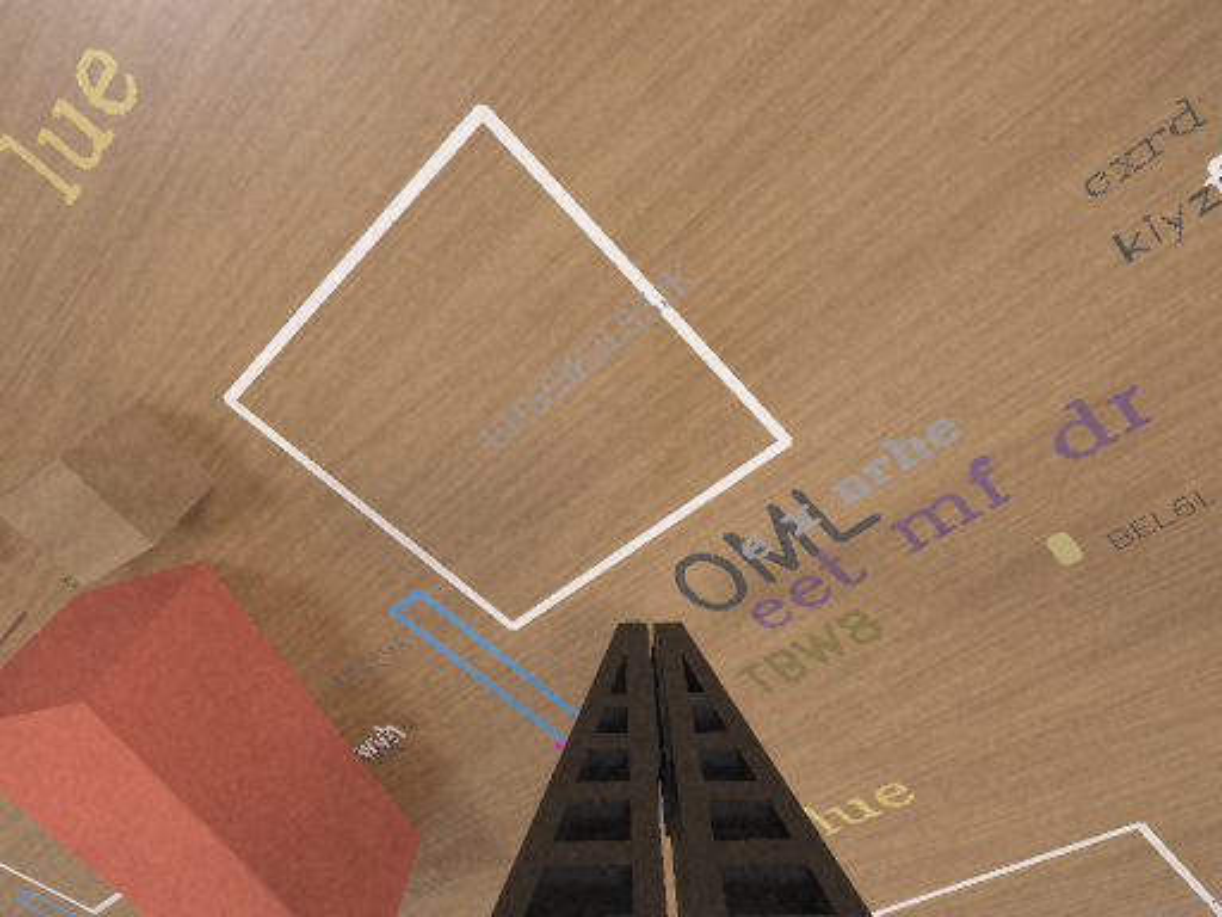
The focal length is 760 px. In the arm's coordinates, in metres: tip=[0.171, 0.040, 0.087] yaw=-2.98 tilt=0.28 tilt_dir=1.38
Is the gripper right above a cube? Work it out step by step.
Cube: pixel (108, 495)
Where the gripper would land: (656, 562)
Error right in the picture ~ -0.101 m
Error up in the picture ~ 0.028 m
Picture right, in the arm's axes = (cos(yaw), sin(yaw)) = (cos(-2.98), sin(-2.98)) = (-0.987, -0.161)
Picture up, in the arm's axes = (-sin(yaw), cos(yaw)) = (0.161, -0.987)
Move = error right * picture right + error up * picture up = -0.101 * (-0.987, -0.161) + 0.028 * (0.161, -0.987) = (0.104, -0.011) m
Goal = tip + move = (0.171, 0.040) + (0.104, -0.011) = (0.275, 0.029) m
Length of the move = sqrt(0.104**2 + (-0.011)**2) = 0.105 m
Lined up (within 0.02 m)? 0.105 >= 0.02, so no
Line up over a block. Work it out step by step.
Block: pixel (194, 760)
Where the gripper would land: (656, 562)
Error right in the picture ~ -0.095 m
Error up in the picture ~ -0.031 m
Picture right, in the arm's axes = (cos(yaw), sin(yaw)) = (cos(-2.98), sin(-2.98)) = (-0.987, -0.161)
Picture up, in the arm's axes = (-sin(yaw), cos(yaw)) = (0.161, -0.987)
Move = error right * picture right + error up * picture up = -0.095 * (-0.987, -0.161) + (-0.031) * (0.161, -0.987) = (0.089, 0.046) m
Goal = tip + move = (0.171, 0.040) + (0.089, 0.046) = (0.260, 0.086) m
Length of the move = sqrt(0.089**2 + 0.046**2) = 0.100 m
Lined up before the move (within 0.02 m)? 0.100 >= 0.02, so no
